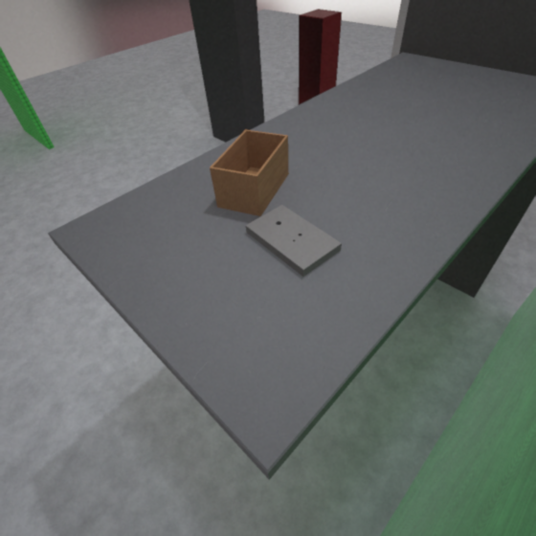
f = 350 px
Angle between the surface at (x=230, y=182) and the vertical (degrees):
0°
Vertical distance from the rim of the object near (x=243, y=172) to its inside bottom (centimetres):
7.6 centimetres
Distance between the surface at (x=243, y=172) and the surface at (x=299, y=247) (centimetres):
15.1 centimetres
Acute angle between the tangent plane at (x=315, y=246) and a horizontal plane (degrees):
0°
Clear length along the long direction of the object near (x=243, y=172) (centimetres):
13.3 centimetres
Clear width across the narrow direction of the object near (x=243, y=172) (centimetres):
7.8 centimetres
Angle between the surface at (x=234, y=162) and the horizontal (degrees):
90°
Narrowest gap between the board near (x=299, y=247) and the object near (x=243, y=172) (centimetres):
1.6 centimetres
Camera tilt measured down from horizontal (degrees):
47°
